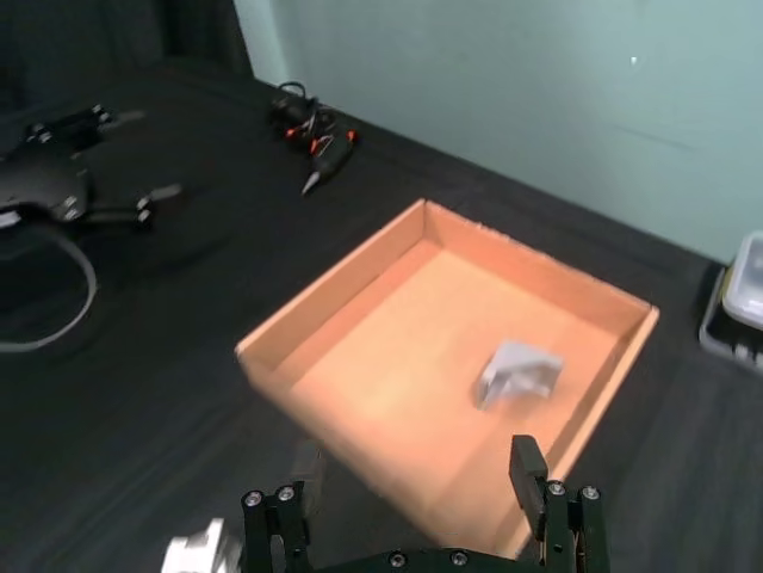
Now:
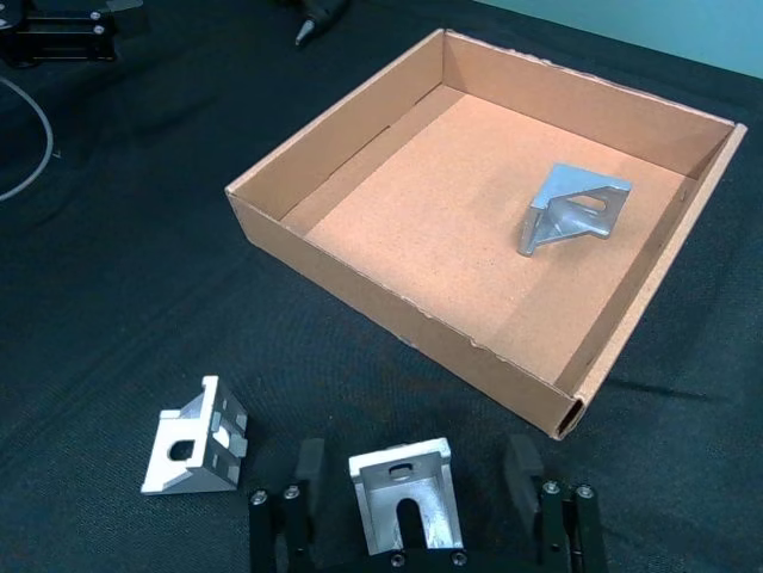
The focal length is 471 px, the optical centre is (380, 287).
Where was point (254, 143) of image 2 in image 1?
[261, 287]
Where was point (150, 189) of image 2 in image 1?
[170, 326]
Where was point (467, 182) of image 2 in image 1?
[437, 337]
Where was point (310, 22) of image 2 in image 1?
[316, 173]
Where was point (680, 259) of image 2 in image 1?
[607, 421]
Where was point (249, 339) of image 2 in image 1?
[245, 477]
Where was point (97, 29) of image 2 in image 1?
[141, 215]
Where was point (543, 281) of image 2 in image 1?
[492, 436]
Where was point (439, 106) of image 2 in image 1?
[419, 261]
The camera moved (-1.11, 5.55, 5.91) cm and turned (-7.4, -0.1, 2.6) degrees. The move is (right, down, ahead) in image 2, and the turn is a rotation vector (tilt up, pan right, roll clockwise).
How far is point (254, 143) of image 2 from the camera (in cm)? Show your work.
Match in image 1: (261, 287)
Lens distortion: small
Corrected for the turn = (261, 287) rotated by (7.4, 0.1, -2.6) degrees = (260, 231)
Disparity in y = 231 - 143 = 88 px
Pixels from centre = 231 - 287 = -56 px
Depth = (focal length · move down - pixels from centre · move ahead) / disparity = (471 · 5.55 - (-56) · 5.91) / 88 = (2614.05 - (-330.96)) / 88 = 2945.01 / 88 = 33.5 cm
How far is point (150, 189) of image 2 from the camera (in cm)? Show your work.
Match in image 1: (170, 326)
Lens distortion: small
Corrected for the turn = (170, 326) rotated by (7.4, 0.1, -2.6) degrees = (172, 275)
Disparity in y = 275 - 189 = 86 px
Pixels from centre = 275 - 287 = -12 px
Depth = (focal length · move down - pixels from centre · move ahead) / disparity = (471 · 5.55 - (-12) · 5.91) / 86 = (2614.05 - (-70.92)) / 86 = 2684.97 / 86 = 31.2 cm
